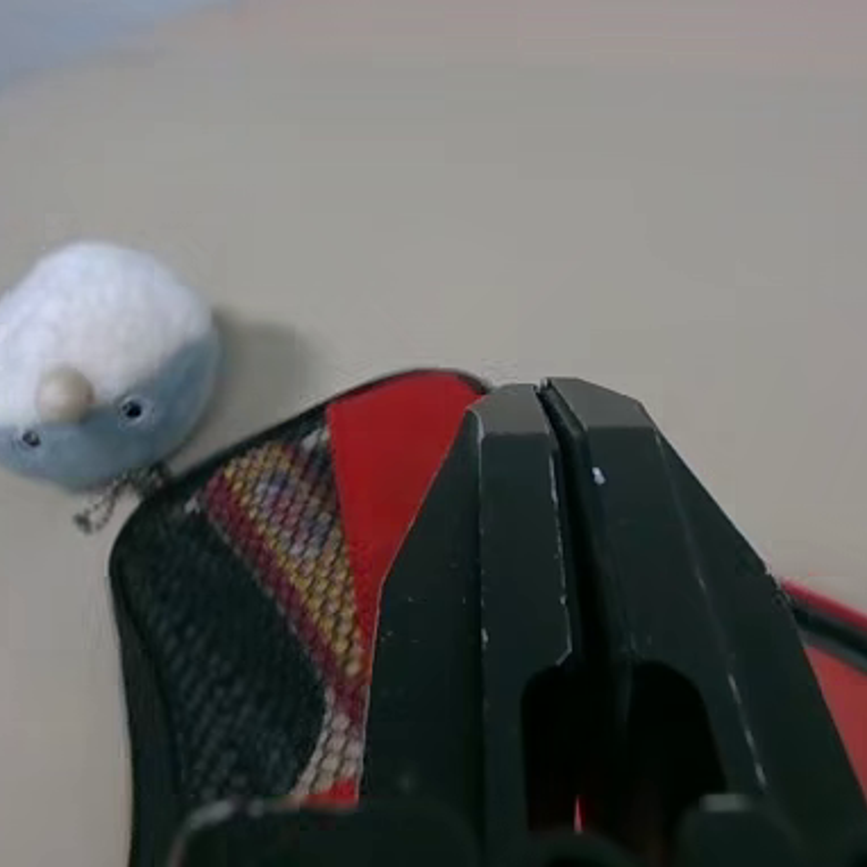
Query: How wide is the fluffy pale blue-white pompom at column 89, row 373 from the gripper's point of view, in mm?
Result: 71 mm
